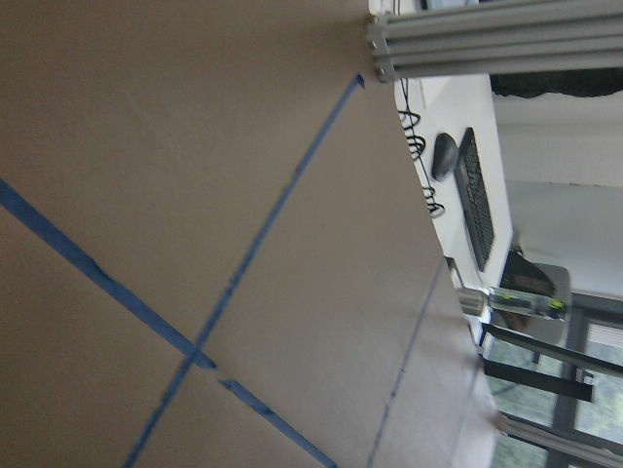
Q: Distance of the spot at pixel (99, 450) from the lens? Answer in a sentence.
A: The spot at pixel (99, 450) lies at roughly 28.1cm from the camera.
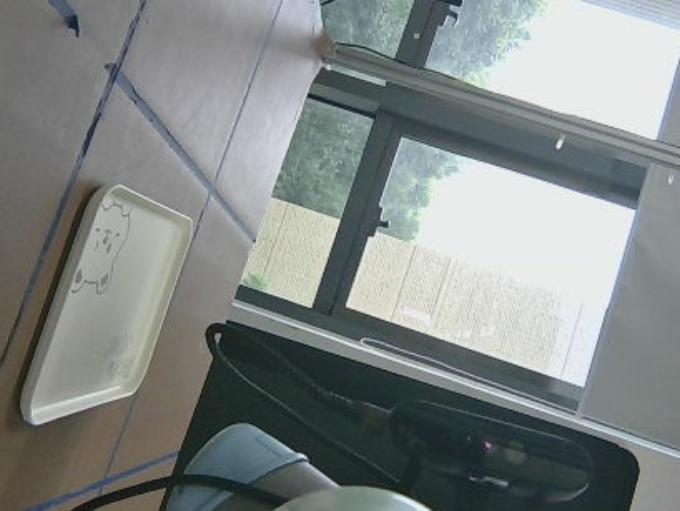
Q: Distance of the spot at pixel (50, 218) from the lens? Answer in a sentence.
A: The spot at pixel (50, 218) lies at roughly 60.1cm from the camera.
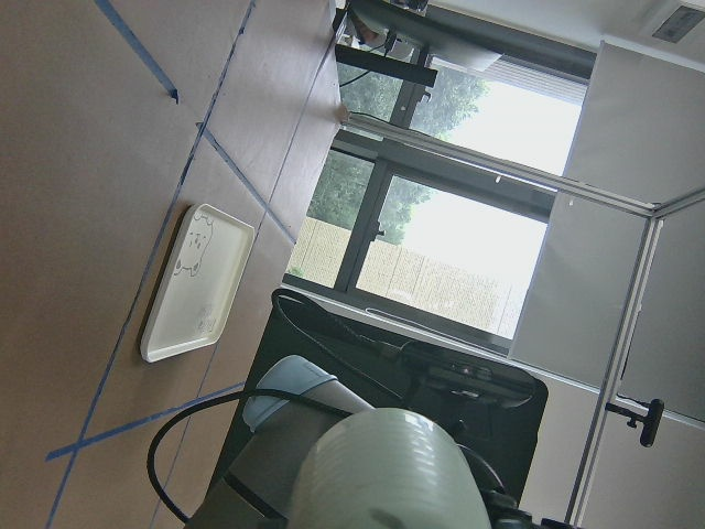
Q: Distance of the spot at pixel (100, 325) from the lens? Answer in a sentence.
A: The spot at pixel (100, 325) lies at roughly 54.2cm from the camera.
